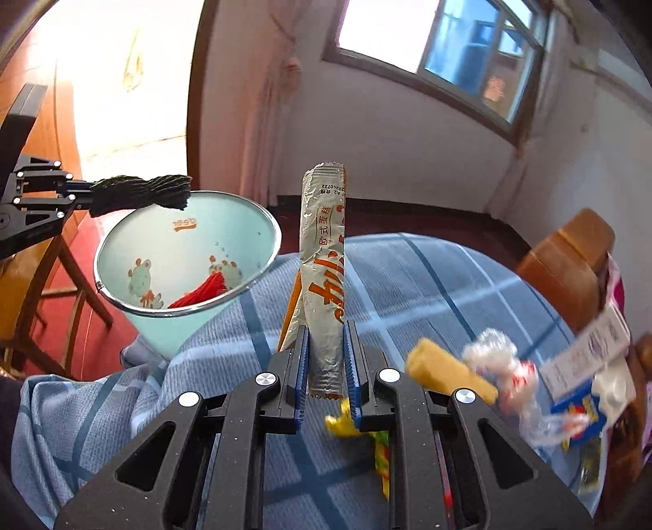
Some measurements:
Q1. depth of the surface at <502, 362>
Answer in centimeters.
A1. 17

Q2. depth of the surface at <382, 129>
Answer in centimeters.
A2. 123

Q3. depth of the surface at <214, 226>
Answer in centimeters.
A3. 36

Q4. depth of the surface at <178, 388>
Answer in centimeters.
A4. 13

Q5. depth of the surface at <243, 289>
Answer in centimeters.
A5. 21

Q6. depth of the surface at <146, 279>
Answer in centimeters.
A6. 32

